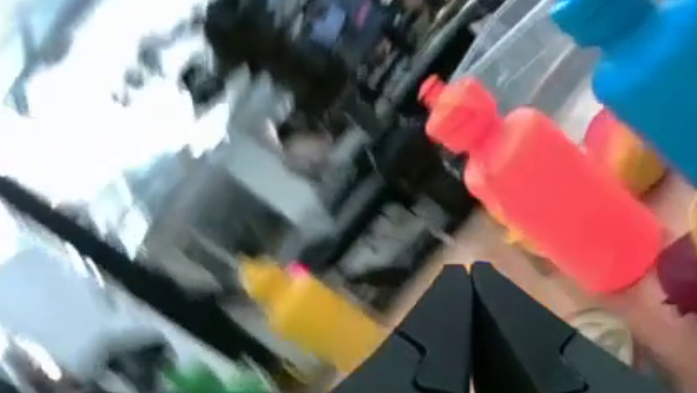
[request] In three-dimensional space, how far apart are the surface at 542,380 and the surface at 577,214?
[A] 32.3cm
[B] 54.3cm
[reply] A
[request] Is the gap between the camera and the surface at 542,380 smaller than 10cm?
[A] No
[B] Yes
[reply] B
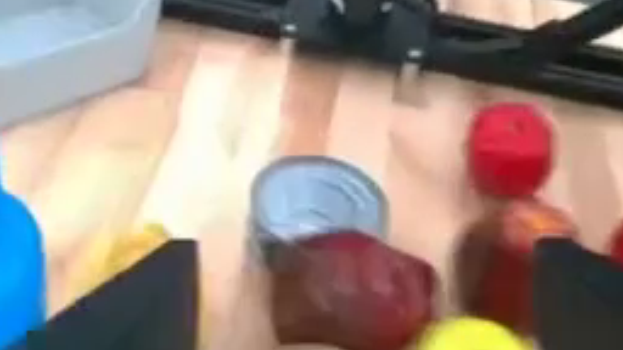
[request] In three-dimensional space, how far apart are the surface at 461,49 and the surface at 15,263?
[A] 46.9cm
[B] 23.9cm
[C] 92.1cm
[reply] A
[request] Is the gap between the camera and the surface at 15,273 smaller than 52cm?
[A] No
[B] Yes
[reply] B
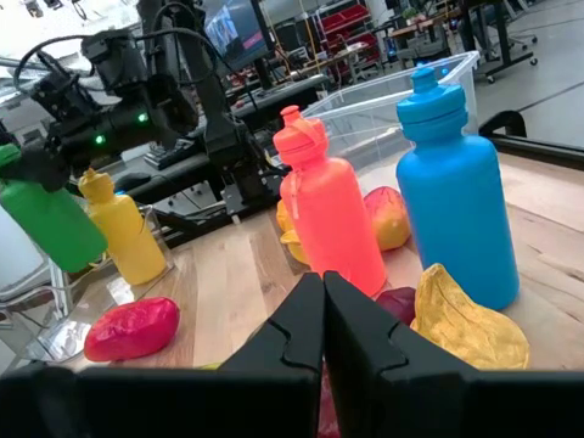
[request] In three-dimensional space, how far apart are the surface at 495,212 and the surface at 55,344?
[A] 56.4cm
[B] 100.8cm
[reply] A
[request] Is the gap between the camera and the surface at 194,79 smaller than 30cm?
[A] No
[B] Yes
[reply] A
